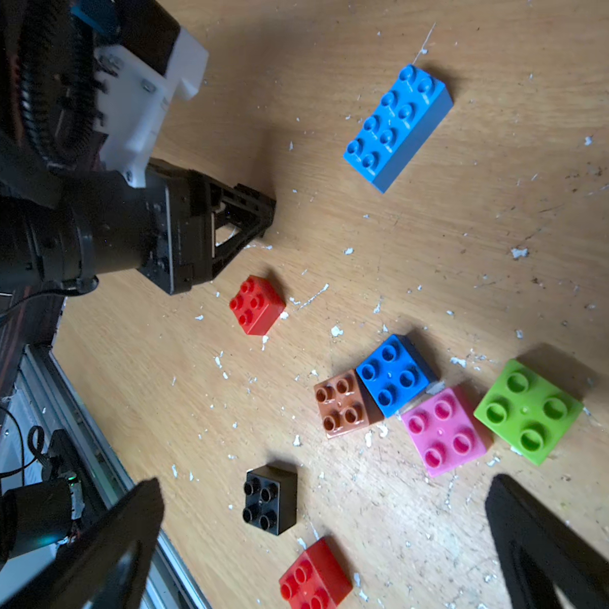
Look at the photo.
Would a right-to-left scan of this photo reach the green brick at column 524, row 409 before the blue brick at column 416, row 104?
yes
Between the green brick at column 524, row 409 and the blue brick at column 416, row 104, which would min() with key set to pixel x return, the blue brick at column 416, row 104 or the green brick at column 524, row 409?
the blue brick
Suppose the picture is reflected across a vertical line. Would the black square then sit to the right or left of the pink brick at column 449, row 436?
right
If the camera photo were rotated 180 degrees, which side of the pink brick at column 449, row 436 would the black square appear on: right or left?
right
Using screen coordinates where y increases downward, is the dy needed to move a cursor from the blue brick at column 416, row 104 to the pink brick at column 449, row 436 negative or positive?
positive
